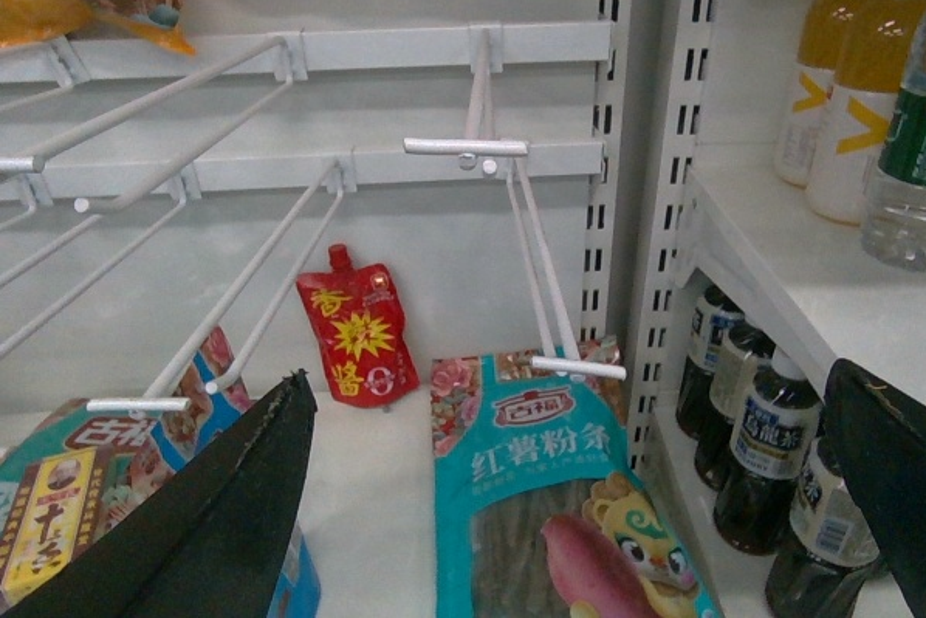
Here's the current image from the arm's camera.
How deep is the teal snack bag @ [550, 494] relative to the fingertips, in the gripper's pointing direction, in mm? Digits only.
262
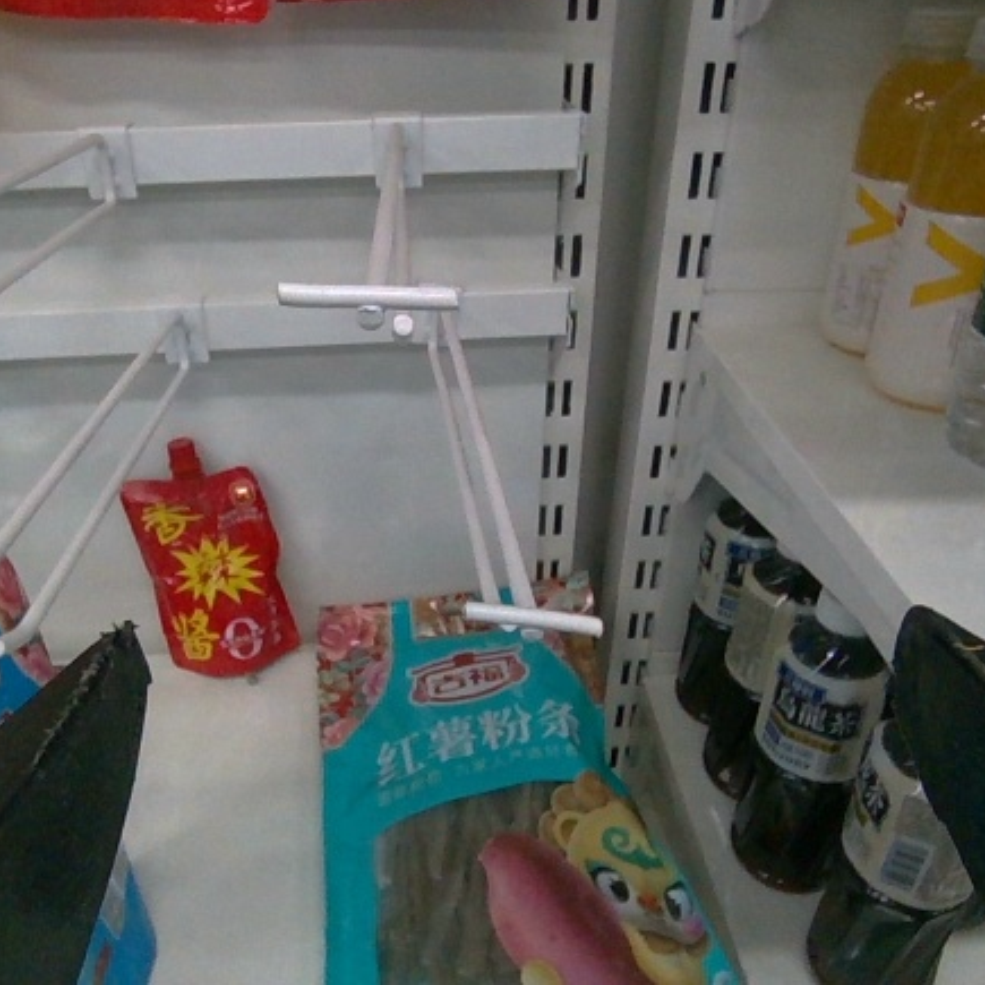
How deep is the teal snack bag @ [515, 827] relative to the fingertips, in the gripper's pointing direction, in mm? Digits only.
245
